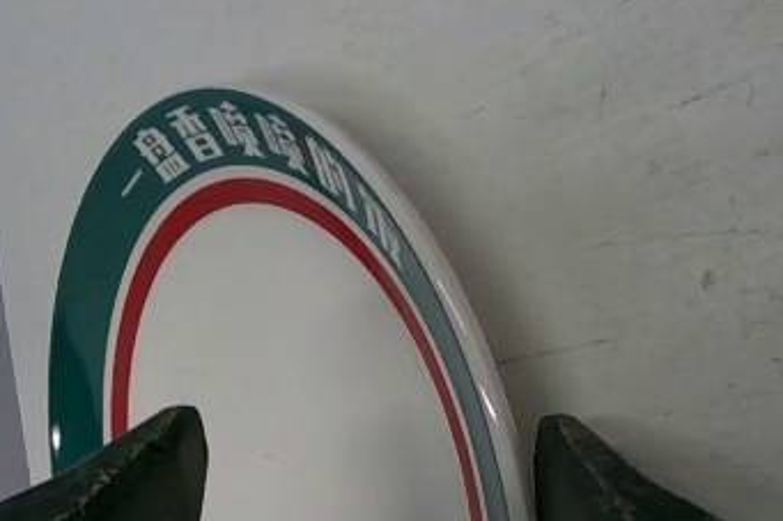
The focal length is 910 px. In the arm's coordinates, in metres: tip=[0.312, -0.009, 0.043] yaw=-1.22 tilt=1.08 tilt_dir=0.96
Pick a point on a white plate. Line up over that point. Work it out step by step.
White plate: at (256, 281)
Spot straight below the gripper: (453, 416)
Error right in the picture ≈ -0.076 m
Error up in the picture ≈ 0.023 m
Picture right, in the arm's axes = (cos(yaw), sin(yaw)) = (cos(-1.22), sin(-1.22)) = (0.344, -0.939)
Picture up, in the arm's axes = (-sin(yaw), cos(yaw)) = (0.939, 0.344)
Move = error right × picture right + error up × picture up = -0.076 × (0.344, -0.939) + 0.023 × (0.939, 0.344) = (-0.005, 0.079) m
Target = tip + move = (0.312, -0.009) + (-0.005, 0.079) = (0.307, 0.070) m
Length of the move = √((-0.005)² + 0.079²) = 0.079 m
Lined up before moving (within 0.02 m)? 0.079 ≥ 0.02, so no
